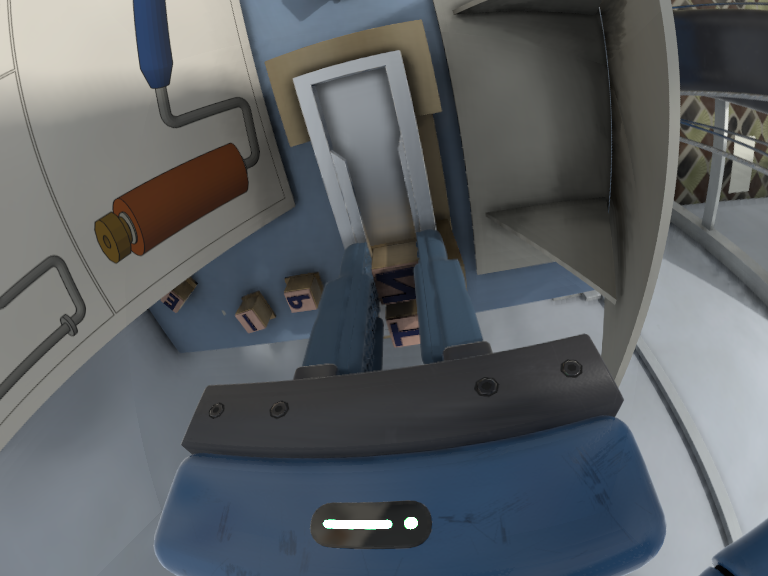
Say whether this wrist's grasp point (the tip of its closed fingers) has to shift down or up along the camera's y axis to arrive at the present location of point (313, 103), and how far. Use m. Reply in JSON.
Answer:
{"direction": "up", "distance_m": 0.062}

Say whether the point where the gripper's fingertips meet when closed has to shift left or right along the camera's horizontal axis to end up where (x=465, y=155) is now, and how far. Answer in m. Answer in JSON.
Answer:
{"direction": "right", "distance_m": 0.047}

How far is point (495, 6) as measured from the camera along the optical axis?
12.9 centimetres

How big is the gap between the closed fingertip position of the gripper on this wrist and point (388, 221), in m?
0.02

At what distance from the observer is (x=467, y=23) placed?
14.9 cm

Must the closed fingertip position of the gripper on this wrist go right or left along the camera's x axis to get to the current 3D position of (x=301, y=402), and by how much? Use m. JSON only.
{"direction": "left", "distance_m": 0.024}

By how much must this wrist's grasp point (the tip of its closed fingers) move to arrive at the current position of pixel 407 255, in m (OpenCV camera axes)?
(0.004, -0.003, -0.008)

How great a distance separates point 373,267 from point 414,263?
18mm

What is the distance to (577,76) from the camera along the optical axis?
16.0 centimetres

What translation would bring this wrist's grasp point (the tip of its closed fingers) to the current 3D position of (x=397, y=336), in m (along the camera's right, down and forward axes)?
(0.001, 0.036, 0.010)

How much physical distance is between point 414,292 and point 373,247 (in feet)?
0.10

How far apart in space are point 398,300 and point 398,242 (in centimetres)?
2.9

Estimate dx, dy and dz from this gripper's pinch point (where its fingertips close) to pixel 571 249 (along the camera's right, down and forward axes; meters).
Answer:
(0.098, -0.010, 0.009)

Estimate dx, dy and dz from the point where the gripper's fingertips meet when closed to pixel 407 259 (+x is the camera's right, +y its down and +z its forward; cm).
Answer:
(0.4, -0.1, -1.0)

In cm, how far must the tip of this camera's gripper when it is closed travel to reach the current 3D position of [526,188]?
12.4

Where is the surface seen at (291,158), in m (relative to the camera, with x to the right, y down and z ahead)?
(-0.063, -0.088, 0.206)

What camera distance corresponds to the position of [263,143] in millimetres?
186

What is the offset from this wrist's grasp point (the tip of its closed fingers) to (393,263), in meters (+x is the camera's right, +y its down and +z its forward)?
(-0.002, 0.001, -0.011)

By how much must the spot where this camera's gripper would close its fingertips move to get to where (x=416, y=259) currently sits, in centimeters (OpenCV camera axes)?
(0.8, 0.0, -1.2)

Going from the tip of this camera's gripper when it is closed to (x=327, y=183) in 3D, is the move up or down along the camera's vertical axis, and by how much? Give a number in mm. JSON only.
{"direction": "up", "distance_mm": 33}
